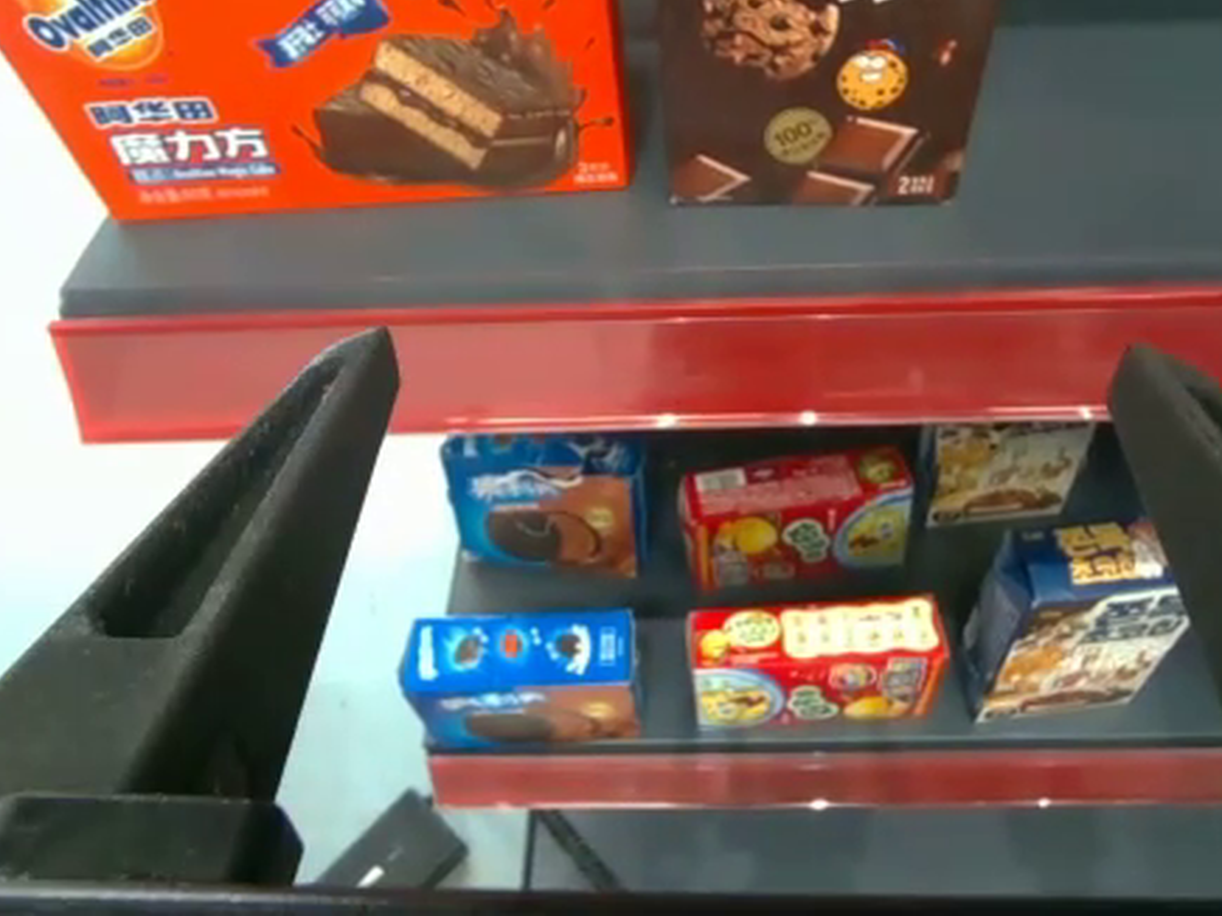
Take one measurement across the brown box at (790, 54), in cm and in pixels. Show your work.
True size: about 8.4 cm
Opposite edges: (661, 54), (984, 54)
Size in the image = 984 - 661 = 323 px
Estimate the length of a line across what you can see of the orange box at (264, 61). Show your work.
True size: about 16.5 cm
Opposite edges: (12, 61), (616, 61)
Size in the image = 616 - 12 = 604 px
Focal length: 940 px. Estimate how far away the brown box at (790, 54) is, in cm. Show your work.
Depth = focal length * true size / size in the image = 940 * 8.4 / 323 = 24.4 cm
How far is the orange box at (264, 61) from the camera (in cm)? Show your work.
Depth = focal length * true size / size in the image = 940 * 16.5 / 604 = 25.7 cm
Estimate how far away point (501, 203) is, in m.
0.29
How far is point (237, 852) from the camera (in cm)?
6.6
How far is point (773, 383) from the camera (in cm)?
27.1
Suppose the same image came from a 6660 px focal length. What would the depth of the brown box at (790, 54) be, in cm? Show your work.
Depth = focal length * true size / size in the image = 6660 * 8.4 / 323 = 173.2 cm
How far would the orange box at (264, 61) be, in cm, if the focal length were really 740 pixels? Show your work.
Depth = focal length * true size / size in the image = 740 * 16.5 / 604 = 20.2 cm
